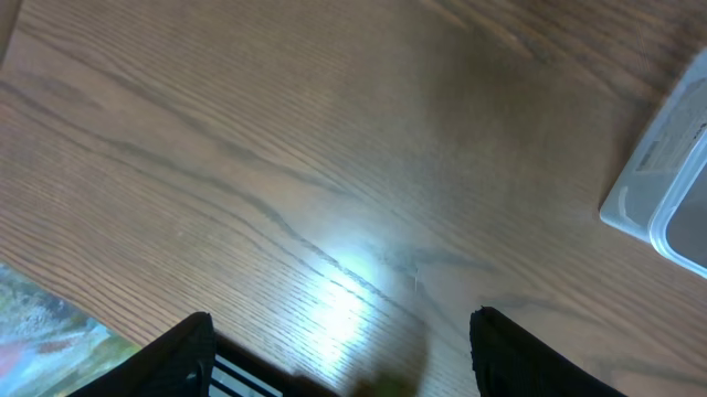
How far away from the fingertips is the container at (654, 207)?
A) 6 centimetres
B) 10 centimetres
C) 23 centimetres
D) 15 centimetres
C
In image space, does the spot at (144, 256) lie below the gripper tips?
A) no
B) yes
A
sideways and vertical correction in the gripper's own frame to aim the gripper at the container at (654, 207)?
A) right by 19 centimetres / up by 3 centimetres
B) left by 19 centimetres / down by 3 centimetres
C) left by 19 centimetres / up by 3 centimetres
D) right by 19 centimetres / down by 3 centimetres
D
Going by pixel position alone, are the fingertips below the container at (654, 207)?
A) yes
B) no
A
